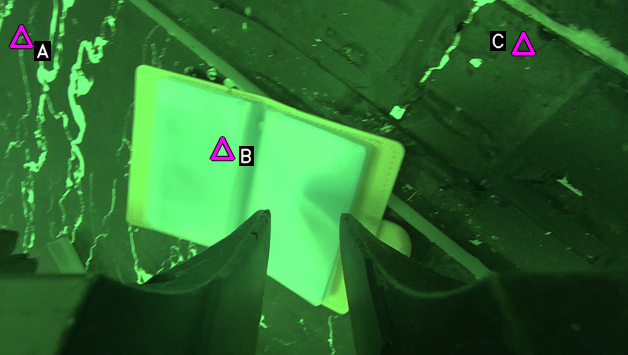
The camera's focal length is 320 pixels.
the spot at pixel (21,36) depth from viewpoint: 10.2 inches.
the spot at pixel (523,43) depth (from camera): 4.8 inches.
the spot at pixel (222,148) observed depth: 7.3 inches.
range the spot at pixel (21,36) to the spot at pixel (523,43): 13.9 inches.
